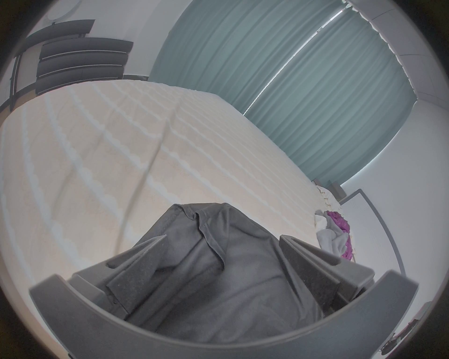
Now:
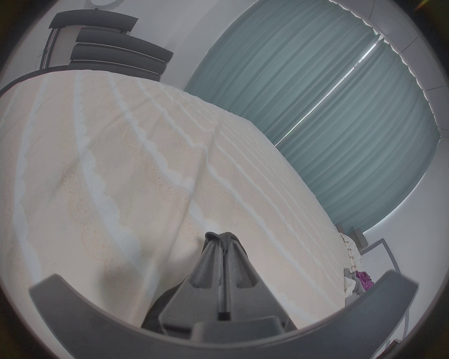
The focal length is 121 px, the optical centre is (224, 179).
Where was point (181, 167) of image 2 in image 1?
[154, 130]
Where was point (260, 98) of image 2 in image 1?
[225, 71]
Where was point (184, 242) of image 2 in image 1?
[159, 158]
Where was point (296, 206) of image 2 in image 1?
[251, 154]
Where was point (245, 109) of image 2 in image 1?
[212, 83]
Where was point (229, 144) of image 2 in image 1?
[187, 115]
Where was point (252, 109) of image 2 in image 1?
[219, 82]
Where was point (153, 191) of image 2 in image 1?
[142, 140]
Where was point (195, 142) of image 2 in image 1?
[162, 117]
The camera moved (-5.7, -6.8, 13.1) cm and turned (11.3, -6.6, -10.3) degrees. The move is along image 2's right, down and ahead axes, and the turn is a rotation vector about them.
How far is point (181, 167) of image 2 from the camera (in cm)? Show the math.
In image 1: (154, 130)
Lens distortion: too large to triangulate
Depth by eye ≈ 14.4 cm
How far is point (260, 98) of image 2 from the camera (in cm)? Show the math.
In image 1: (225, 71)
Lens distortion: too large to triangulate
Depth by eye ≈ 119.4 cm
